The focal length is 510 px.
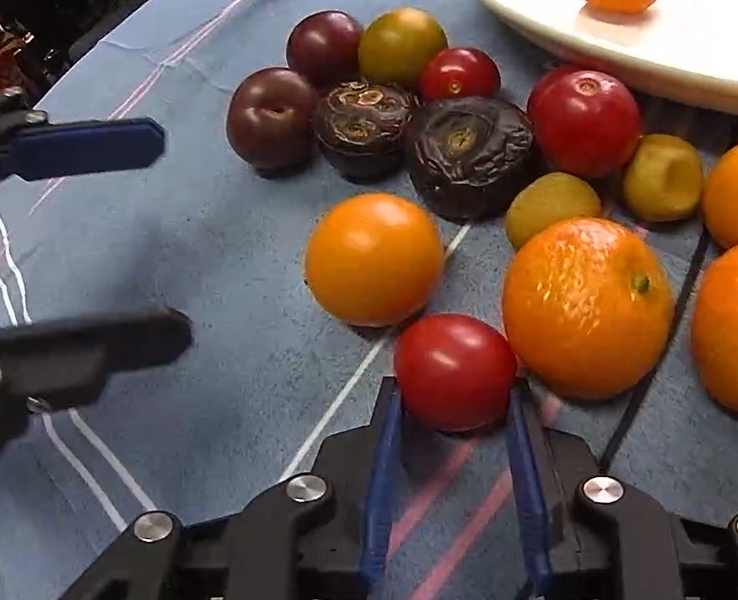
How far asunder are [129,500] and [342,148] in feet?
0.475

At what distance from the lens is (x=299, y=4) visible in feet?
0.942

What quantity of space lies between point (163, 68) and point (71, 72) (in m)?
0.174

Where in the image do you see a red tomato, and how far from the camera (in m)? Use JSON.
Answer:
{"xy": [455, 372], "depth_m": 0.114}

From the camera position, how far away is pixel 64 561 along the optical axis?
148 millimetres

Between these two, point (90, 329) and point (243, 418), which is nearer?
point (90, 329)

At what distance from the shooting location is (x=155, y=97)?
0.293 m

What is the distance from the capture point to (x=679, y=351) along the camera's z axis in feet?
0.387

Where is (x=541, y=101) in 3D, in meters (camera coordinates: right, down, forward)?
(0.048, -0.057, 0.132)

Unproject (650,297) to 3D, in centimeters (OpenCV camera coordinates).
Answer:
(6.2, 0.0, 10.2)

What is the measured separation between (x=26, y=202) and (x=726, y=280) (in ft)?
1.291

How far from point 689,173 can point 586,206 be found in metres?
0.034

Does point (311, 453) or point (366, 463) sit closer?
point (366, 463)

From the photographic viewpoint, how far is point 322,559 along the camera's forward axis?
72 millimetres

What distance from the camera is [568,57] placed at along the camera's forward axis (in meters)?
0.152

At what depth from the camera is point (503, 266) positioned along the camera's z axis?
15.1 cm

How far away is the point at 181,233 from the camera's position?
0.212 metres

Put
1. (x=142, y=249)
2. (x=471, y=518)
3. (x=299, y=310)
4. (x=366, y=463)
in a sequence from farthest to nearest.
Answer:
(x=142, y=249), (x=299, y=310), (x=471, y=518), (x=366, y=463)
